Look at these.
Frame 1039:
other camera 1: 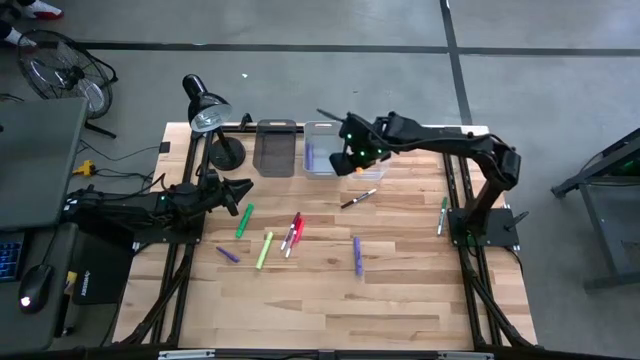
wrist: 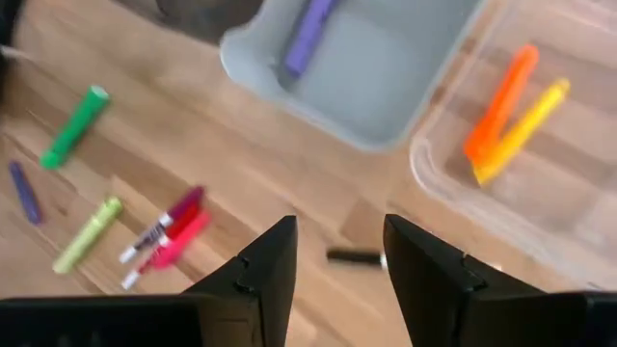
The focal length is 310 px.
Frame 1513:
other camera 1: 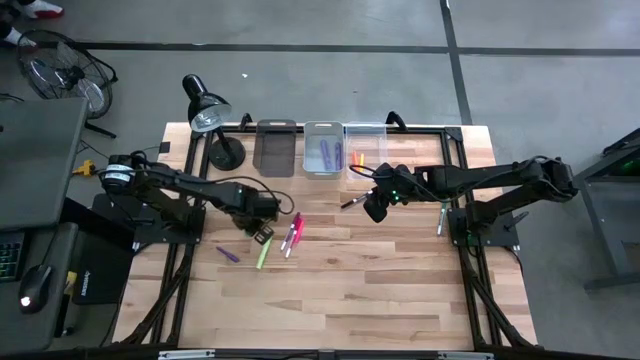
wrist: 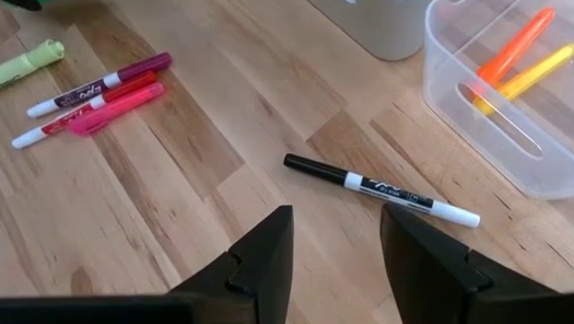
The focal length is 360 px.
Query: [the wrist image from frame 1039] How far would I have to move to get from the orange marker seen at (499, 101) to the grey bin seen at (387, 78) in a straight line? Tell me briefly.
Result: Close to 8.5cm.
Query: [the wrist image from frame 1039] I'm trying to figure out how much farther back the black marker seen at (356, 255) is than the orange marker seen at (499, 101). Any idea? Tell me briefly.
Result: 4.5cm.
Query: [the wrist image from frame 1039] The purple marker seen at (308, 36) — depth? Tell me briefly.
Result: The camera is 26.4cm from the purple marker seen at (308, 36).
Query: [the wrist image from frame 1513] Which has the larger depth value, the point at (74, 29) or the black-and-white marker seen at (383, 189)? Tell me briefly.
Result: That would be the point at (74, 29).
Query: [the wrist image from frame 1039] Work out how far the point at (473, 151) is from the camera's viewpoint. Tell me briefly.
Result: I'd say 23.4cm.
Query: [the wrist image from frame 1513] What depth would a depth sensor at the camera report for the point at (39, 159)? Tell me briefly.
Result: Approximately 31.5cm.
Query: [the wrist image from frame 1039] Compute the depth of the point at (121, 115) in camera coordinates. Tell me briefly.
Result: Depth: 34.1cm.
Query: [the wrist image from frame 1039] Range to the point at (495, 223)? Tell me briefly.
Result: That's 24.4cm.
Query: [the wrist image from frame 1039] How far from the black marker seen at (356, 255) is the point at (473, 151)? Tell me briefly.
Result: 12.6cm
